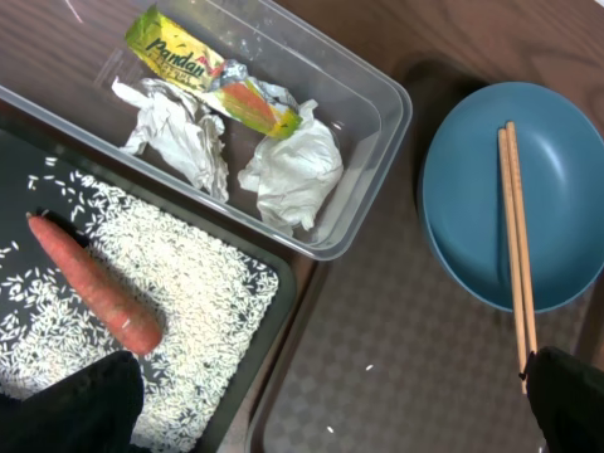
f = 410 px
**Question:** How far off is the spot at pixel (76,213) from whoever took this picture (m)?
**Answer:** Around 0.321m.

**Question:** How far is the spot at pixel (331,423) to the spot at pixel (76,213) (m)?
**Answer:** It's about 0.267m.

**Question:** Compute the depth of the spot at pixel (331,423) in camera coordinates. Measure in m.
**Answer:** Around 0.348m.

**Question:** please estimate depth for the spot at pixel (110,132)
Measure in m.
**Answer:** It's 0.331m away.

